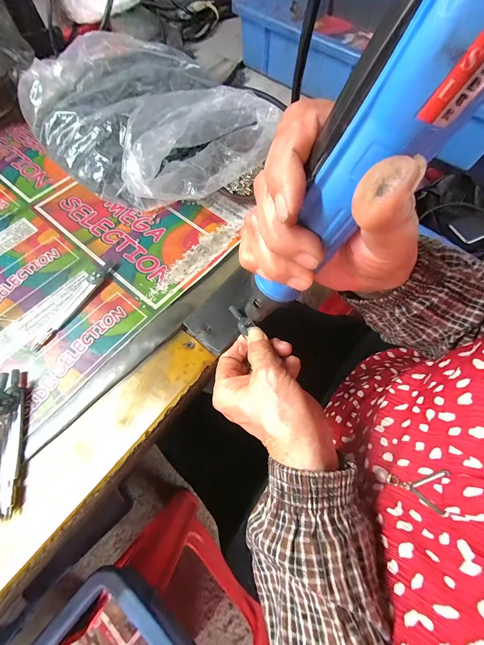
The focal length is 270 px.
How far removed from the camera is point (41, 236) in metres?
0.313

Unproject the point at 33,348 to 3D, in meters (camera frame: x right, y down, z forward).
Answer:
(-0.194, 0.025, 0.255)

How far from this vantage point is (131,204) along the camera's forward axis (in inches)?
12.83

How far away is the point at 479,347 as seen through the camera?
0.678 feet

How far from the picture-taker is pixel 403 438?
220 millimetres

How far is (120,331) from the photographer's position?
0.862 ft

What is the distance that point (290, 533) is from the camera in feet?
0.539

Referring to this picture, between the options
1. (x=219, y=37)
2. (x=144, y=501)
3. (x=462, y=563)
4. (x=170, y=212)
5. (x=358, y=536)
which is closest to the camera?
(x=462, y=563)

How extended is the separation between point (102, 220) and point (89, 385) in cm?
19.8

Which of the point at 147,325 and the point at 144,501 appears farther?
the point at 144,501

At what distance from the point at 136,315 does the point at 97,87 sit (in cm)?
31.6

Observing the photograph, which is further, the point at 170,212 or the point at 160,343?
the point at 170,212

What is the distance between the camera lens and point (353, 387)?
0.337 metres

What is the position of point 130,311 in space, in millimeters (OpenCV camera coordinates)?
(-112, -11, 273)

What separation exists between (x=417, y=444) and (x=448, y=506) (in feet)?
0.157

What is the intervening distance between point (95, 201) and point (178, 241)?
0.122 meters

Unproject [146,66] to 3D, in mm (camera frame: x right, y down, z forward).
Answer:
(-124, -332, 354)

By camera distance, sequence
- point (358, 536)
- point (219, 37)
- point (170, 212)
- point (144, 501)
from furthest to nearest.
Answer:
point (144, 501), point (219, 37), point (170, 212), point (358, 536)

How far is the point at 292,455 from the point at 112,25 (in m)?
0.732

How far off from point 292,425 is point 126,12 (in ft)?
2.410

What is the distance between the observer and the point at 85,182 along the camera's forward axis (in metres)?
0.334

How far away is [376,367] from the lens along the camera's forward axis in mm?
355

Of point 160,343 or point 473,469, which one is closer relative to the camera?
point 473,469
